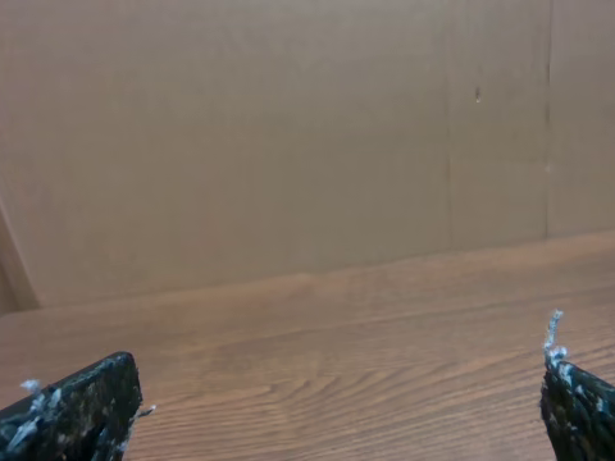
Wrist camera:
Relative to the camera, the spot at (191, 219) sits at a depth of 63cm.
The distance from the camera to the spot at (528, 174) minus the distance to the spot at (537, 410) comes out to 26cm.
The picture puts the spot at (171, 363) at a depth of 49cm.
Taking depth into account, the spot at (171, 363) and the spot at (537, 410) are 38cm apart.
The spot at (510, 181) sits 58cm from the camera.
